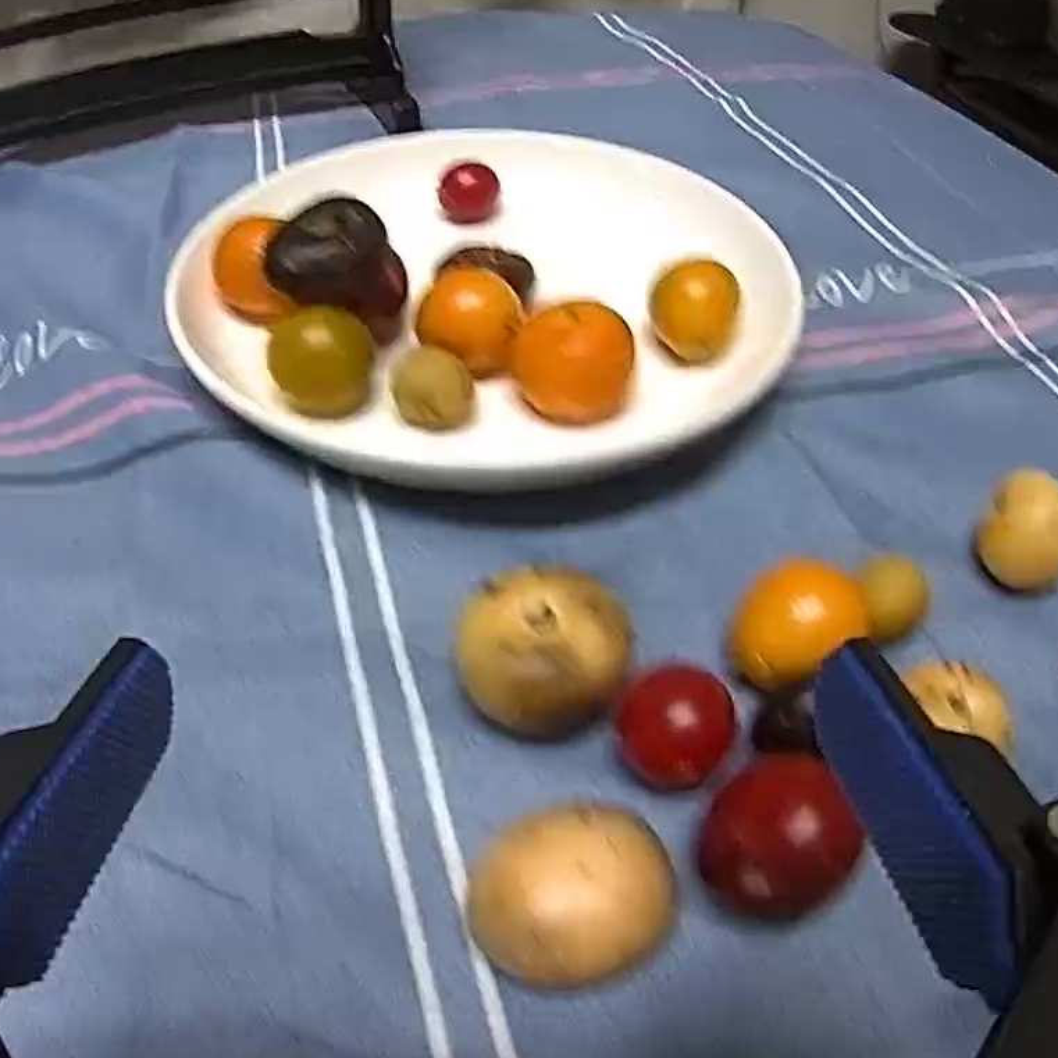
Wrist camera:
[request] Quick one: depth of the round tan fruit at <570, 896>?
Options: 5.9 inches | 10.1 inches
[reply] 5.9 inches
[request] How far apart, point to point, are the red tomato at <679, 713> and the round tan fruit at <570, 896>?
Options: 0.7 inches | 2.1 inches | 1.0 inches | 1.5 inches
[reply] 2.1 inches
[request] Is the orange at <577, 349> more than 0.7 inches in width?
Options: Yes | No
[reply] Yes
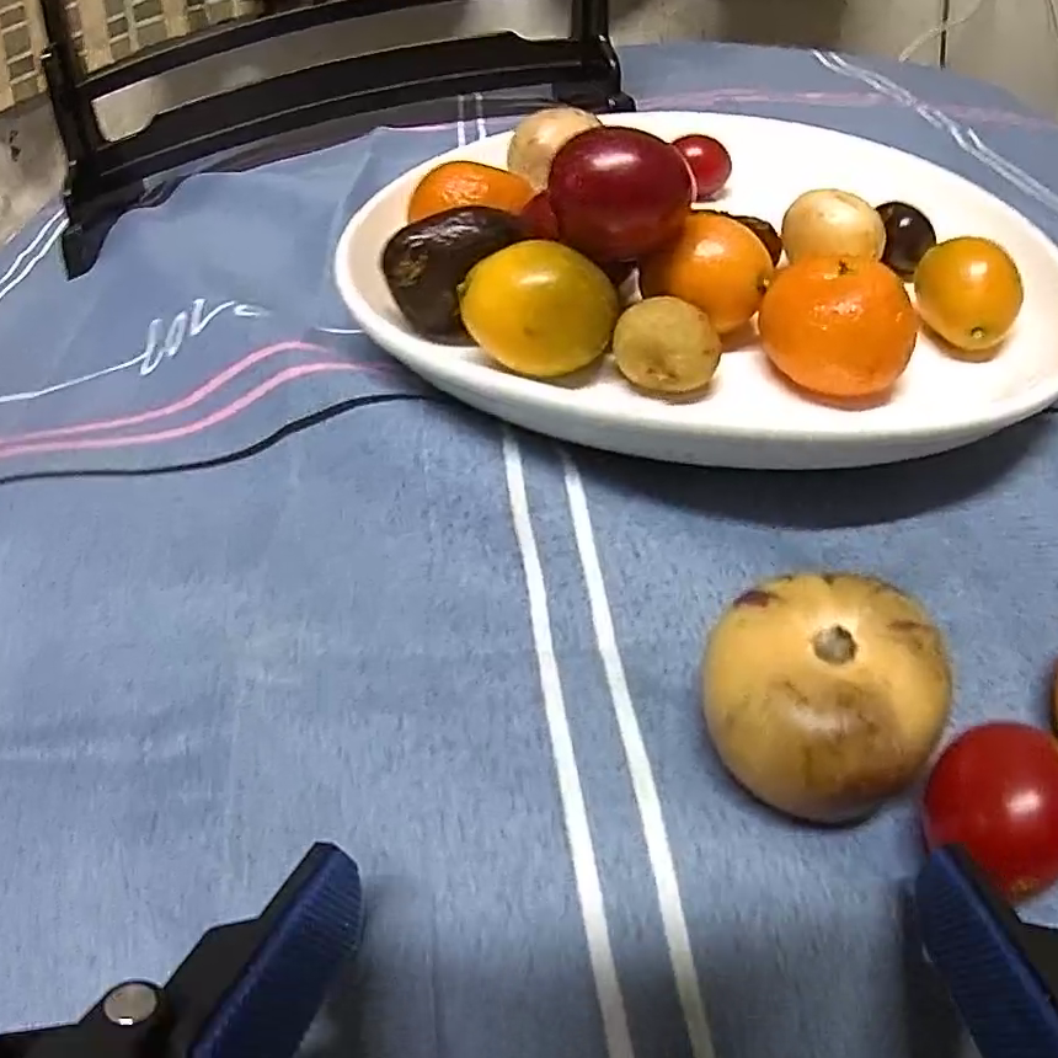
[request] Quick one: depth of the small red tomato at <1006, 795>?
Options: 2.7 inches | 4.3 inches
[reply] 4.3 inches
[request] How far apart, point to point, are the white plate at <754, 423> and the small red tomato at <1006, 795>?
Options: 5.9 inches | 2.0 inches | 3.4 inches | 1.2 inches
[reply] 3.4 inches
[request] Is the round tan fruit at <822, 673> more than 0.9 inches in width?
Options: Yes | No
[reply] Yes
